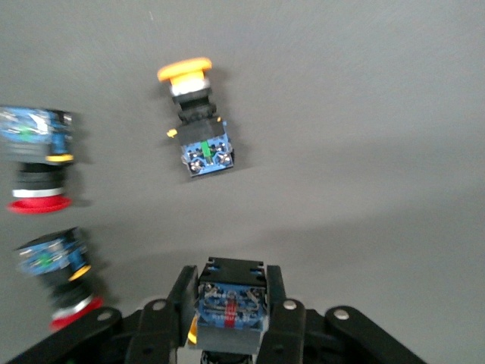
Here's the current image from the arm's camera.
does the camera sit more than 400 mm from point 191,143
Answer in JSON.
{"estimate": false}
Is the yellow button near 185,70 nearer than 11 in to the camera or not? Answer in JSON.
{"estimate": true}
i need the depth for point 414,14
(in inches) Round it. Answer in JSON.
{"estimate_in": 8}
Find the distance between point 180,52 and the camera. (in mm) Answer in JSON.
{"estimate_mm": 219}
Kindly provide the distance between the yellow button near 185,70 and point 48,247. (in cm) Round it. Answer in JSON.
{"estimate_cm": 17}
